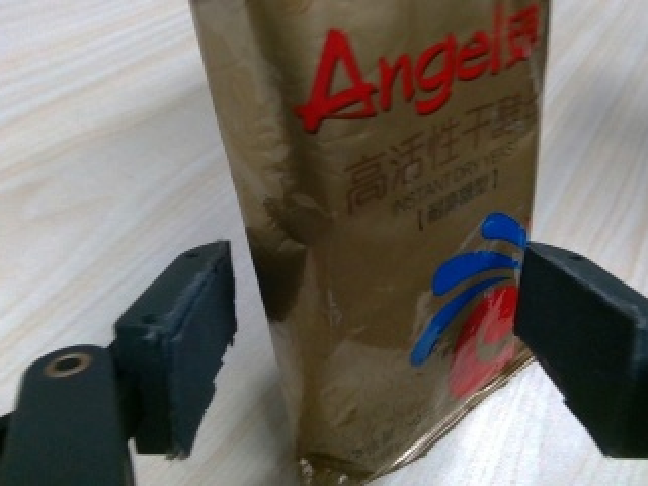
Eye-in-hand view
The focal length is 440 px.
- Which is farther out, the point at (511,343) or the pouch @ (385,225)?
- the point at (511,343)
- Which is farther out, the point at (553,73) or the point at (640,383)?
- the point at (553,73)
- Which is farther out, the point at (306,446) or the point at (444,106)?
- the point at (306,446)
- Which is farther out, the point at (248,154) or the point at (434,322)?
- the point at (434,322)
